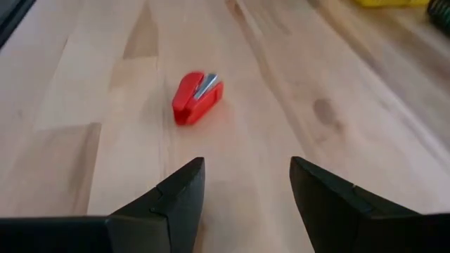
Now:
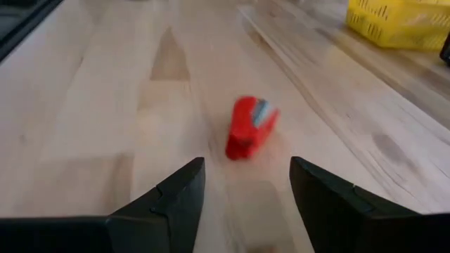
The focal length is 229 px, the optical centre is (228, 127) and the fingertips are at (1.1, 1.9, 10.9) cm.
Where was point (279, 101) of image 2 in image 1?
[233, 72]
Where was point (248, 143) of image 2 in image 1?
[187, 112]
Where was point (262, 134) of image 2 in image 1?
[203, 104]
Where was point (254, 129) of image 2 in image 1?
[193, 101]
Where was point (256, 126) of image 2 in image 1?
[196, 98]
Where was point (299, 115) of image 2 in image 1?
[249, 84]
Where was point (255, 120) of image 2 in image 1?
[196, 93]
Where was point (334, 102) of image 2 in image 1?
[287, 70]
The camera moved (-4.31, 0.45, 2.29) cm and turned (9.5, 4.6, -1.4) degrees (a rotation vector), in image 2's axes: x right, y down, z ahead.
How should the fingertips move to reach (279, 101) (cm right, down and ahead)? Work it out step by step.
Match in image 1: (233, 72)
Lens distortion: small
Corrected for the turn = (233, 72) rotated by (-9.5, -4.6, 1.4) degrees = (216, 111)
Parallax in x = 216 - 279 = -63 px
Pixels from centre = 216 - 228 = -12 px
Depth = (focal length · move right - pixels from centre · move ahead) / parallax = (229 · (-4.31) - (-12) · 2.29) / (-63) = (-986.99 - (-27.48)) / (-63) = -959.51 / (-63) = 15.2 cm
Right of the camera = (x - centre x) · depth / focal length = (279 - 228) · 15.2 / 229 = 3.4 cm
Down from the camera = (y - centre y) · depth / focal length = (101 - 127) · 15.2 / 229 = -1.7 cm
Offset = (right, down, depth) - fingertips = (3.4, -1.7, 15.2) - (1.1, 1.9, 10.9) = (2.3, -3.6, 4.3) cm
Between the fingers? no
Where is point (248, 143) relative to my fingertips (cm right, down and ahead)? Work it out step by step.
Match in image 1: (187, 112)
Lens distortion: small
Corrected for the turn = (187, 112) rotated by (-9.5, -4.6, 1.4) degrees = (167, 149)
Parallax in x = 167 - 248 = -81 px
Pixels from centre = 167 - 228 = -61 px
Depth = (focal length · move right - pixels from centre · move ahead) / parallax = (229 · (-4.31) - (-61) · 2.29) / (-81) = (-986.99 - (-139.69)) / (-81) = -847.3 / (-81) = 10.5 cm
Right of the camera = (x - centre x) · depth / focal length = (248 - 228) · 10.5 / 229 = 0.9 cm
Down from the camera = (y - centre y) · depth / focal length = (143 - 127) · 10.5 / 229 = 0.7 cm
Offset = (right, down, depth) - fingertips = (0.9, 0.7, 10.5) - (1.1, 1.9, 10.9) = (-0.2, -1.2, -0.4) cm
Between the fingers? maybe
